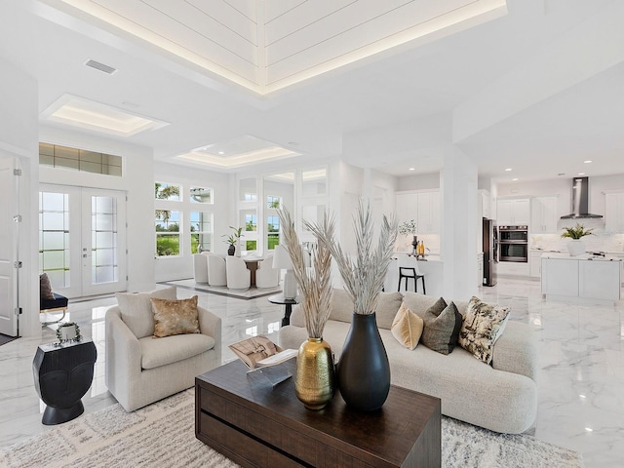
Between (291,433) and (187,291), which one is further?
(187,291)

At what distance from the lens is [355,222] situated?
152cm

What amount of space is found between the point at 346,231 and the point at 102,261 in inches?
211

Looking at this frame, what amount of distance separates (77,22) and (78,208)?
477 centimetres

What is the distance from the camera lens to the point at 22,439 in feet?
7.24

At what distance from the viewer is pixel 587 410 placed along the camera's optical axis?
257cm

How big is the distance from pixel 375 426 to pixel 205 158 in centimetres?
898

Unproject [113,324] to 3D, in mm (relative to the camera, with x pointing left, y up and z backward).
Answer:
(1555, -707, -2684)

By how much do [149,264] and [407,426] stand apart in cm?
737

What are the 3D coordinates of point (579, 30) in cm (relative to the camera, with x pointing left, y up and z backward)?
(-223, 170, -286)

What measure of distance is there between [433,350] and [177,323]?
2.12 m

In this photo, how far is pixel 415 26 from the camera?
3.22 metres

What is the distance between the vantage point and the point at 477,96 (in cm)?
440

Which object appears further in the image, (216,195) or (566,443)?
(216,195)

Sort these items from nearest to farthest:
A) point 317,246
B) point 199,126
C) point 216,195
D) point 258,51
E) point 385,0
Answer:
1. point 317,246
2. point 385,0
3. point 258,51
4. point 199,126
5. point 216,195

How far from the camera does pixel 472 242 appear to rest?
6.77m

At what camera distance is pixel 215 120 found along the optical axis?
575cm

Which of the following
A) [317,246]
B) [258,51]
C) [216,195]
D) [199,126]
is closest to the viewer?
[317,246]

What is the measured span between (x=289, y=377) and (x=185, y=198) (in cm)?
858

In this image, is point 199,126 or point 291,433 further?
point 199,126

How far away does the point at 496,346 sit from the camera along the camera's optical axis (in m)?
2.45

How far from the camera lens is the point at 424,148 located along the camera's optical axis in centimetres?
542

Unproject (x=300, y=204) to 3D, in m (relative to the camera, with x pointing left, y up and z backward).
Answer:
(0.30, 0.79, -9.09)
